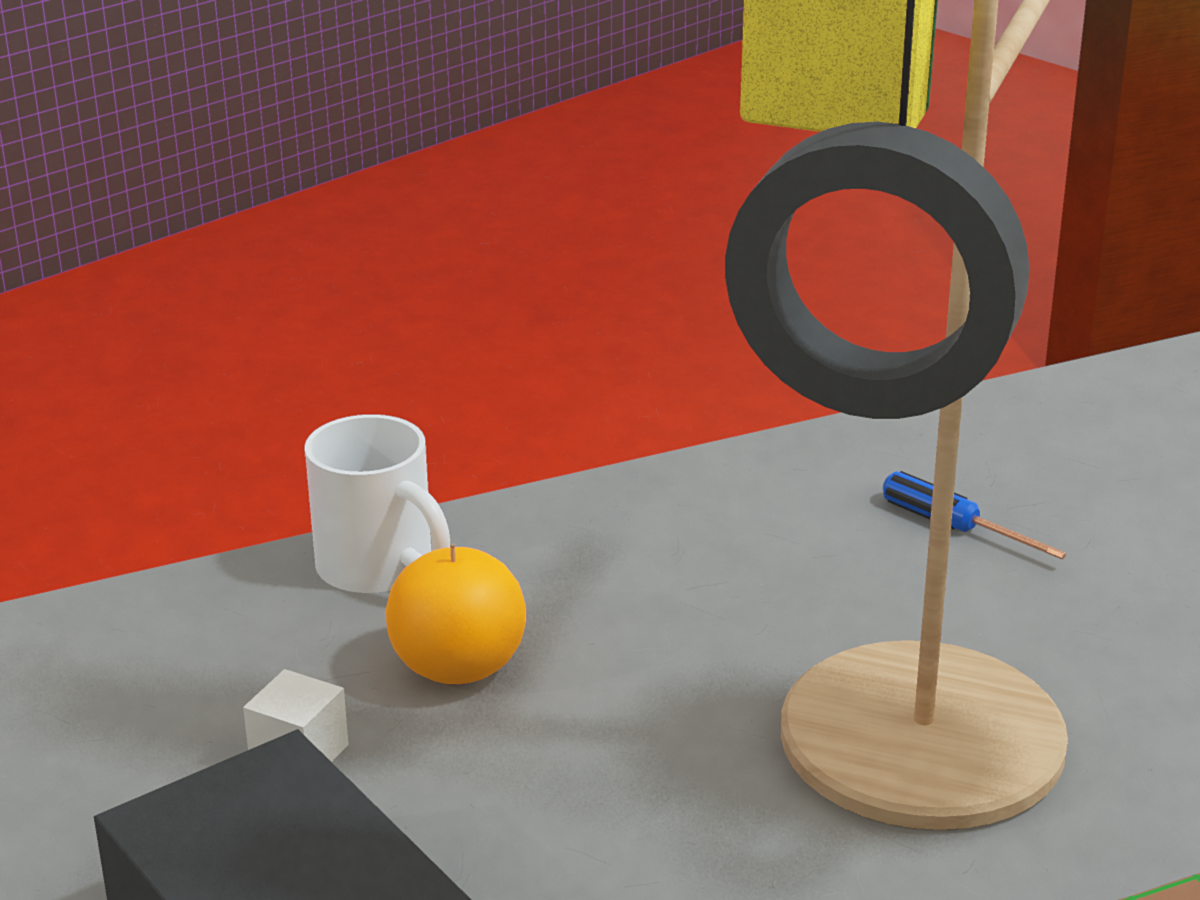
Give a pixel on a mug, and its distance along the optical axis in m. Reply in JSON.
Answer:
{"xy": [370, 504], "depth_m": 1.169}

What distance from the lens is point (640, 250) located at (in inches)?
151.19

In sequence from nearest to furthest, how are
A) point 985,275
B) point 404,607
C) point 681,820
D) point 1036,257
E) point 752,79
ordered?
1. point 985,275
2. point 752,79
3. point 681,820
4. point 404,607
5. point 1036,257

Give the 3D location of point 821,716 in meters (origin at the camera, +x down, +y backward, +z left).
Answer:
(0.135, -1.074, -0.112)

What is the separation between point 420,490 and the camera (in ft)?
3.81

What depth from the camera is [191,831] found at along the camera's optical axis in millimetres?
929

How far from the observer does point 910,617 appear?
117.4 cm

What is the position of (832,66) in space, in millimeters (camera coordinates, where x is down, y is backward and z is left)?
(-159, -881, -97)

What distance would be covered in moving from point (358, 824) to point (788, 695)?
0.26 metres

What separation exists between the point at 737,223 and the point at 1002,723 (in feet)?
1.29

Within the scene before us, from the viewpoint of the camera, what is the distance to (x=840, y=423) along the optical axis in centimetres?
136.3

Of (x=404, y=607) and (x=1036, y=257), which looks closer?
(x=404, y=607)

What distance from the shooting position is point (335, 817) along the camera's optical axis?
0.94 m

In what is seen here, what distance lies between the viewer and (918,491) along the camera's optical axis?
1256 millimetres

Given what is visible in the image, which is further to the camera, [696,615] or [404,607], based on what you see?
[696,615]

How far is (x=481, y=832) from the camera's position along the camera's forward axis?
1.02 metres

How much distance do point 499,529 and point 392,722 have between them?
19.2 centimetres

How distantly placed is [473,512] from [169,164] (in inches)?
107.54

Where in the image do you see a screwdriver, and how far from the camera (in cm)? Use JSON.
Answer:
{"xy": [964, 511], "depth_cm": 123.7}
